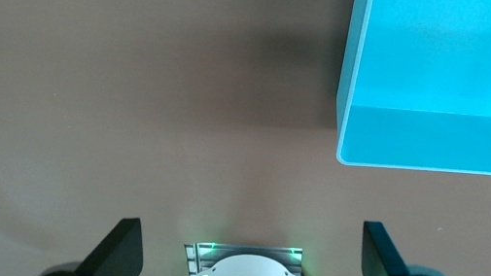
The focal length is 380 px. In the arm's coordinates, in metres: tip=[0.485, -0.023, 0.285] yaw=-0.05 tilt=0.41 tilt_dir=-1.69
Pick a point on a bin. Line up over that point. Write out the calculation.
Bin: at (434, 147)
Going straight down, the gripper lands at: (274, 17)
Error right in the picture ~ 0.178 m
Error up in the picture ~ -0.126 m
Picture right, in the arm's axes = (cos(yaw), sin(yaw)) = (cos(-0.05), sin(-0.05)) = (0.999, -0.050)
Picture up, in the arm's axes = (-sin(yaw), cos(yaw)) = (0.050, 0.999)
Move = error right * picture right + error up * picture up = 0.178 * (0.999, -0.050) + (-0.126) * (0.050, 0.999) = (0.172, -0.135) m
Target = tip + move = (0.485, -0.023) + (0.172, -0.135) = (0.657, -0.158) m
Length of the move = sqrt(0.172**2 + (-0.135)**2) = 0.219 m
Lined up before the move (within 0.02 m)? 0.219 >= 0.02, so no
